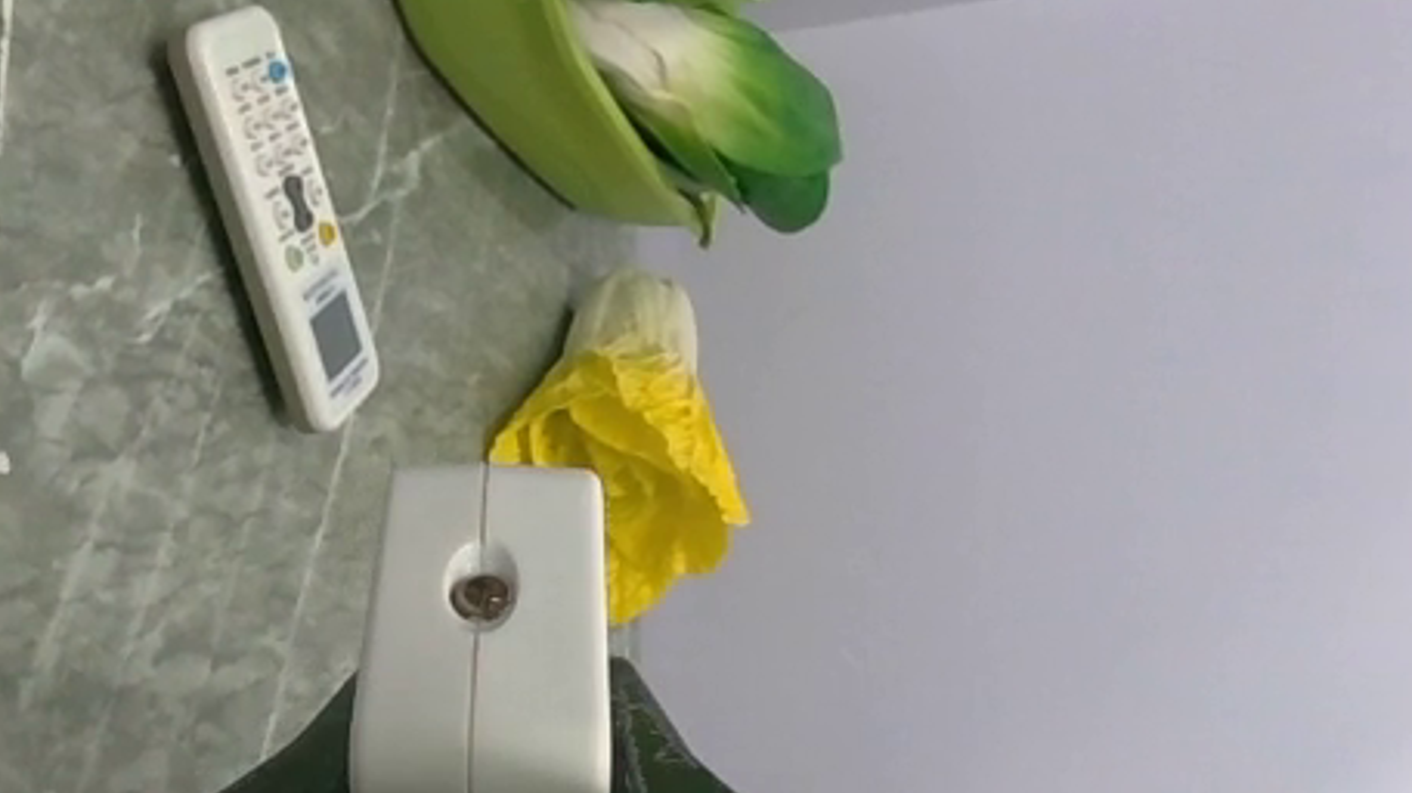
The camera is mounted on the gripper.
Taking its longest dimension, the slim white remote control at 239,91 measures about 129 mm.
